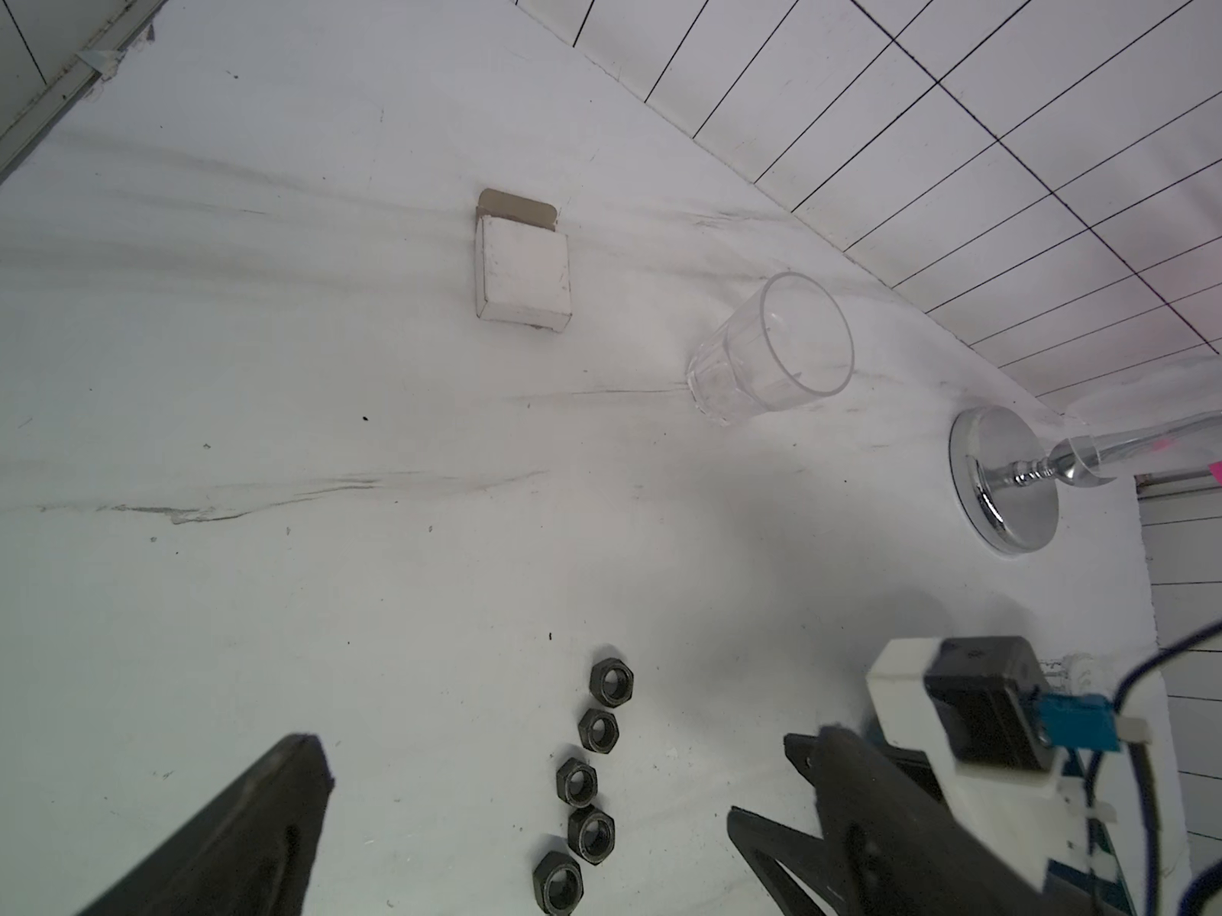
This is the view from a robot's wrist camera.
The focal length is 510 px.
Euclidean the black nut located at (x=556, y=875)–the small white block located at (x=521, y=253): 34.8 cm
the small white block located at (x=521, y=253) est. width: 6.4 cm
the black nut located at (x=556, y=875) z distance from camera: 28.0 cm
